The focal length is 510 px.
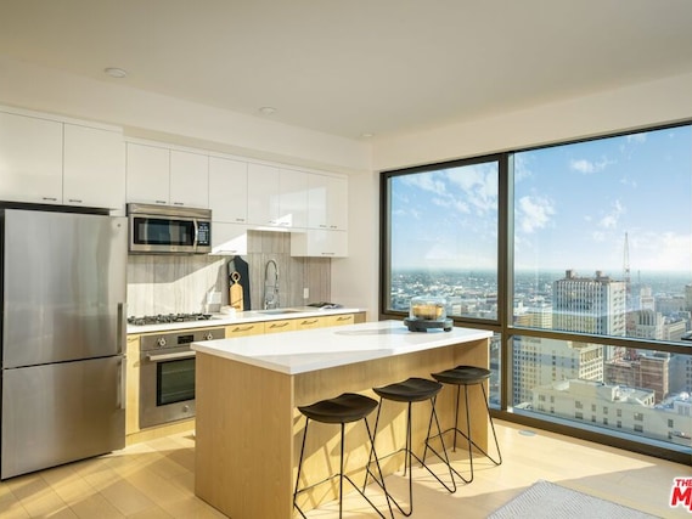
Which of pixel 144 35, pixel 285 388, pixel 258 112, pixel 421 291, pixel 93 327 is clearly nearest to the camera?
pixel 285 388

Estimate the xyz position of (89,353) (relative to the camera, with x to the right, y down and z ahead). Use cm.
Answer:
(-174, 63, 346)

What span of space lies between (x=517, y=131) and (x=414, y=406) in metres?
2.48

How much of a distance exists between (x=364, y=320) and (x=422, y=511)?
282 cm

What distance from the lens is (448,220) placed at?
512 cm

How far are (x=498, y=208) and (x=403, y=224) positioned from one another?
1.15 metres

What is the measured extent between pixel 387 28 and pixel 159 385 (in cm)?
302

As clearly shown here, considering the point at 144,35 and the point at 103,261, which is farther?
the point at 103,261

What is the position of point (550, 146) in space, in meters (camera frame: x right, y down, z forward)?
(1.72, -0.95, 4.34)

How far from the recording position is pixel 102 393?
354cm

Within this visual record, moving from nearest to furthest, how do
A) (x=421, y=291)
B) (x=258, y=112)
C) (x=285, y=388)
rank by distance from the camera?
1. (x=285, y=388)
2. (x=258, y=112)
3. (x=421, y=291)

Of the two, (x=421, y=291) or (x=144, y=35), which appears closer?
(x=144, y=35)

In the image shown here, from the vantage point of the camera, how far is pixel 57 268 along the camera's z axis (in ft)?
10.9

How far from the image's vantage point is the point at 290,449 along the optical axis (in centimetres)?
242

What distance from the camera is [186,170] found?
14.4 ft

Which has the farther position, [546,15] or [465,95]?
[465,95]

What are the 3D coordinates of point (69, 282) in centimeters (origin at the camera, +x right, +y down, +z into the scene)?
(-182, 15, 336)

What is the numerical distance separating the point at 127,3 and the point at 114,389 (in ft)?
8.18

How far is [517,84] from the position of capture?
3698 millimetres

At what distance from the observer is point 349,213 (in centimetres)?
583

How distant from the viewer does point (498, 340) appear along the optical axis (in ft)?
15.2

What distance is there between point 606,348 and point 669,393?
0.50 meters

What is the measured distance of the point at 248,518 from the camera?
104 inches
